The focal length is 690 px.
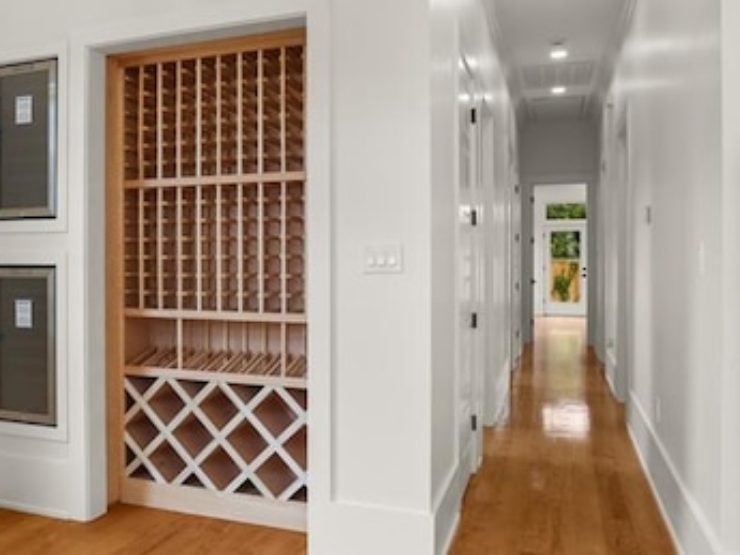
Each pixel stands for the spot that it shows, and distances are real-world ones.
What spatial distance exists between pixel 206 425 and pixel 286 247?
919 mm

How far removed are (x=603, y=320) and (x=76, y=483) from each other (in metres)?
6.08

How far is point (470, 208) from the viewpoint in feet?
12.9

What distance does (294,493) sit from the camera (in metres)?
3.09

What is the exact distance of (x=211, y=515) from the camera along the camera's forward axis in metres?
3.16

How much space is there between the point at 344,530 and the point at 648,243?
259 centimetres

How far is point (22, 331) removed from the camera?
3.17 meters

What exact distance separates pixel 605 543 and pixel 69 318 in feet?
8.46

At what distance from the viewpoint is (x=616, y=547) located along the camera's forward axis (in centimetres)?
308

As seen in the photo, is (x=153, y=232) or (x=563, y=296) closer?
(x=153, y=232)

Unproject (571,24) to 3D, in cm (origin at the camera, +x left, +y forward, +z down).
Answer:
(-153, 552, -196)

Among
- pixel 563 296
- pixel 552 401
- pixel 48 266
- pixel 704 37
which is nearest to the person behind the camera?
pixel 704 37

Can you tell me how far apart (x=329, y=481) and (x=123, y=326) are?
1.32 metres

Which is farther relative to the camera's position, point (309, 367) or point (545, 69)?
point (545, 69)

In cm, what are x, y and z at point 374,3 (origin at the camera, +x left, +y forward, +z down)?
(-1, 267, -107)

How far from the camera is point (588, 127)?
9468 millimetres

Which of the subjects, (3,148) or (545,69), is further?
(545,69)

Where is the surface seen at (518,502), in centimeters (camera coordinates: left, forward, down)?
(-71, 357, 112)

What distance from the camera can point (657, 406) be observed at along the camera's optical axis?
3857mm

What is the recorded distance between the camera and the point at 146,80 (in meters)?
3.30

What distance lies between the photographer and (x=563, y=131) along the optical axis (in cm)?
954

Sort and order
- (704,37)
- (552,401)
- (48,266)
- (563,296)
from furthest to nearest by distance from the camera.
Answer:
1. (563,296)
2. (552,401)
3. (48,266)
4. (704,37)

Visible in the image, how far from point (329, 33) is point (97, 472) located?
2251mm
